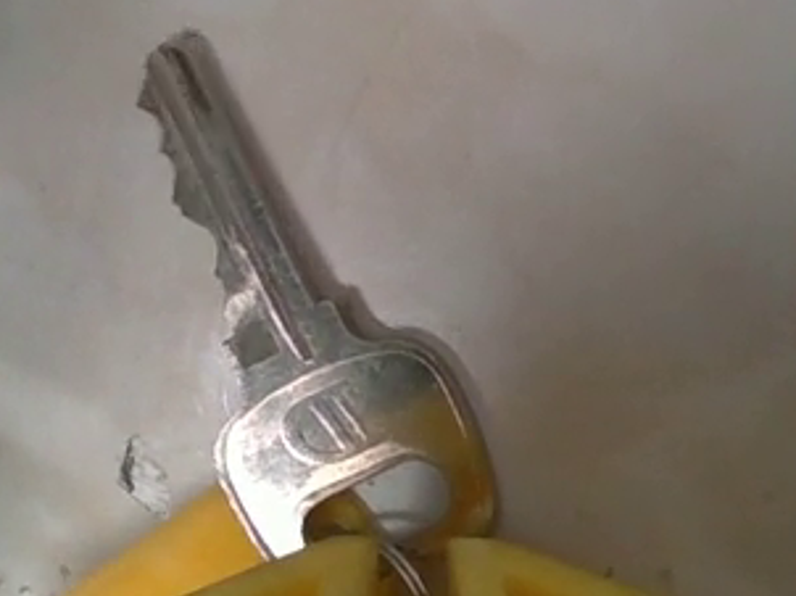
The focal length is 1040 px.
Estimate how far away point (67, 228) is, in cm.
10.8
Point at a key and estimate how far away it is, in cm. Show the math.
Location: (341, 407)
Edge pixels: (200, 35), (359, 485)
Size in pixels = √((359 - 200)² + (485 - 35)²) = 477 px
True size ≈ 4.4 cm
Depth = focal length · true size / size in pixels = 1040 · 4.4 / 477 = 9.6 cm
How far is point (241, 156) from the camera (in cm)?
9.8
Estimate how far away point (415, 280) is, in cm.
9.2
